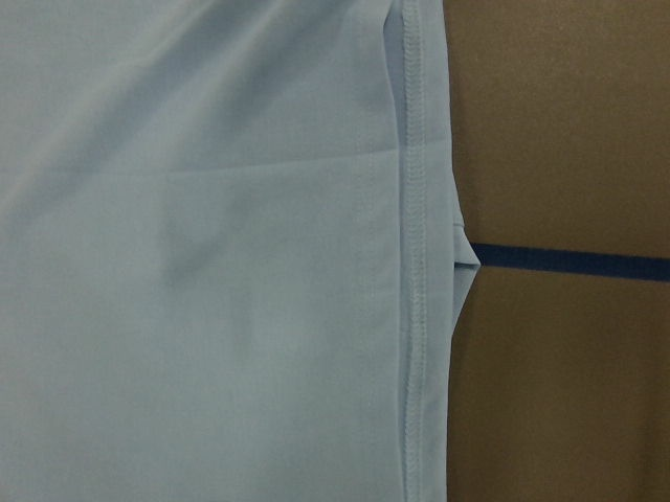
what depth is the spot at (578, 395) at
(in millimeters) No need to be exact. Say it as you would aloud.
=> Two hundred nine millimetres.
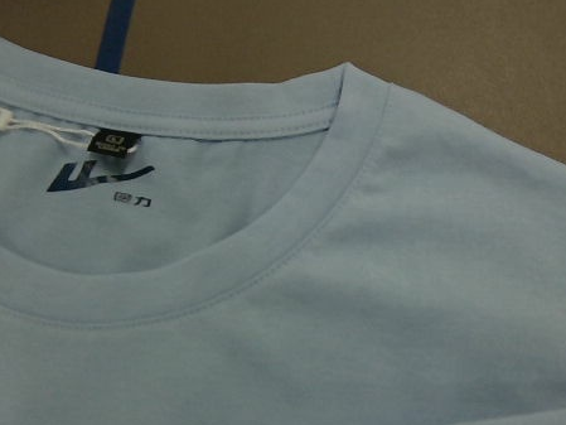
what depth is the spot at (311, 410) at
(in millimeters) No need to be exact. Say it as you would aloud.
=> One hundred eighty-two millimetres.
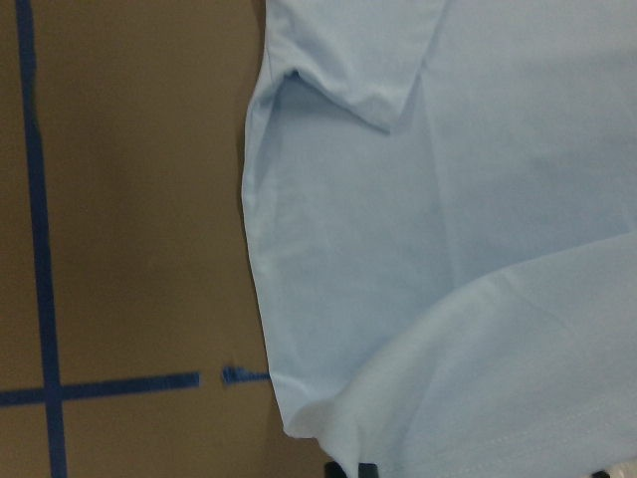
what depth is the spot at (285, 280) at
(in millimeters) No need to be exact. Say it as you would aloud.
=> Three hundred eighteen millimetres.
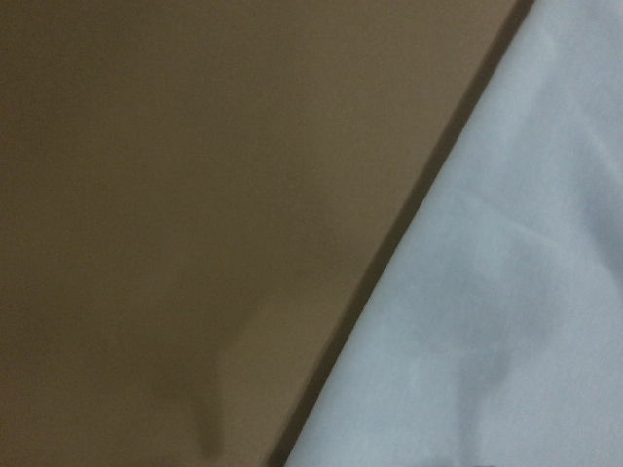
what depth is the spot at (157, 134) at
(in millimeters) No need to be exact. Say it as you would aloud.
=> One hundred fifty-one millimetres.
